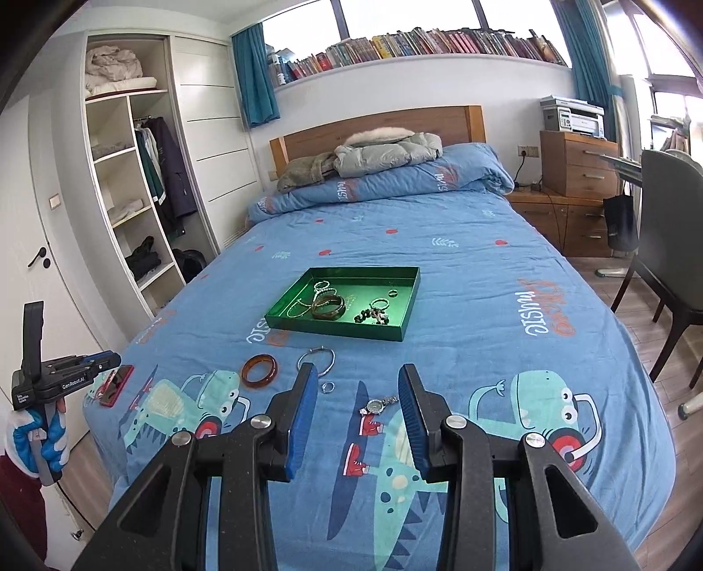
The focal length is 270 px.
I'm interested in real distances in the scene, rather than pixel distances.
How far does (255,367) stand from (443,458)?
487mm

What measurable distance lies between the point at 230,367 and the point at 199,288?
56.2 cm

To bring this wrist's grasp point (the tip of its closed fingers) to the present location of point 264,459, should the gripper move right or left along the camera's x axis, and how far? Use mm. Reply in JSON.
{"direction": "left", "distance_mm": 28}

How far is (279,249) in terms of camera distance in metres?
1.019

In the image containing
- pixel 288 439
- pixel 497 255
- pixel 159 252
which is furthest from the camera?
pixel 159 252

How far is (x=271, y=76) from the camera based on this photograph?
4.913 feet

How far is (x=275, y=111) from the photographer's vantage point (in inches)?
63.50

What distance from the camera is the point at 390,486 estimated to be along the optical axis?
270 millimetres

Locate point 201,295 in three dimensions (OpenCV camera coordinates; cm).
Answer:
(-55.3, -1.6, 84.3)

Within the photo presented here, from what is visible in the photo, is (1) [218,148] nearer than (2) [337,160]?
No

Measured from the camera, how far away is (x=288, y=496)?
275mm

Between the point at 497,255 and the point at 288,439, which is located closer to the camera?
the point at 288,439

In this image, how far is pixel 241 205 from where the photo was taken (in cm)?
185.2

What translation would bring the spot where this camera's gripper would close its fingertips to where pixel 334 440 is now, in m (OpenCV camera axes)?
(-0.034, 0.158, 0.208)

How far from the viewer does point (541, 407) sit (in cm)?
29.4

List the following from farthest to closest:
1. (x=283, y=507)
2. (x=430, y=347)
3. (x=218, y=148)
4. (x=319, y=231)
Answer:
(x=218, y=148)
(x=319, y=231)
(x=430, y=347)
(x=283, y=507)

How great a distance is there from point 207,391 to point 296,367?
0.653 feet

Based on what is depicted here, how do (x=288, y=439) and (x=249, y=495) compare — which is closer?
(x=249, y=495)

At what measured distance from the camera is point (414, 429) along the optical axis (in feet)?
0.269

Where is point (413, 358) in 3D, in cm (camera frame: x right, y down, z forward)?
(9.1, 9.6, 43.5)

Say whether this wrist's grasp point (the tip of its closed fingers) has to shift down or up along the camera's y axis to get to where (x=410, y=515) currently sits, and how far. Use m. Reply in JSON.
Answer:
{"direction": "down", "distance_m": 0.213}

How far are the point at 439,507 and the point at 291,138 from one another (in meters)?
2.201

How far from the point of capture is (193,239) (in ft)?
5.318

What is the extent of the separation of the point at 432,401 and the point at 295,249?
3.105ft

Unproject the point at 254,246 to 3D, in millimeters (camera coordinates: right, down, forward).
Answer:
(-471, -244, 1149)

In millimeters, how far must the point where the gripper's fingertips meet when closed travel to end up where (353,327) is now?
363

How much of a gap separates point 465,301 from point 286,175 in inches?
53.41
